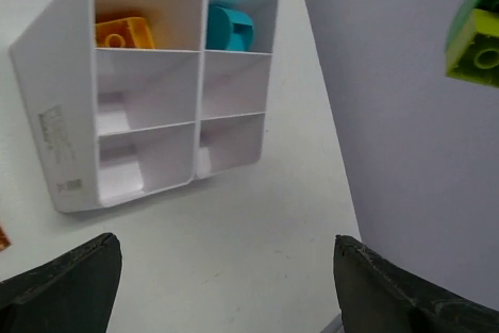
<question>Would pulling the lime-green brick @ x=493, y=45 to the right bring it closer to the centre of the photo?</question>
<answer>no</answer>
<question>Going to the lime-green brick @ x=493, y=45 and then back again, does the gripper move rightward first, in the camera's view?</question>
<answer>yes</answer>
